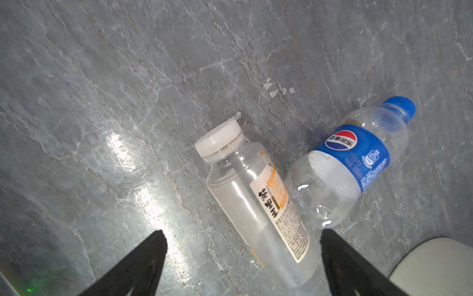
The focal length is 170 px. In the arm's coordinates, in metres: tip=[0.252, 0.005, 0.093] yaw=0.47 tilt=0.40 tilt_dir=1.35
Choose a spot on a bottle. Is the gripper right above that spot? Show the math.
Bottle: pixel (329, 177)
Where the gripper would land: (225, 207)
Error right in the image ~ 0.090 m
Error up in the image ~ 0.017 m
Image right, in the arm's axes = (cos(yaw), sin(yaw)) = (cos(0.47), sin(0.47)) = (0.892, 0.453)
Image up, in the arm's axes = (-sin(yaw), cos(yaw)) = (-0.453, 0.892)
Move = error right * image right + error up * image up = 0.090 * (0.892, 0.453) + 0.017 * (-0.453, 0.892) = (0.073, 0.056) m
Goal = tip + move = (0.252, 0.005) + (0.073, 0.056) = (0.325, 0.061) m
Length of the move = sqrt(0.073**2 + 0.056**2) = 0.092 m
Lined up (within 0.02 m)? 0.092 >= 0.02, so no
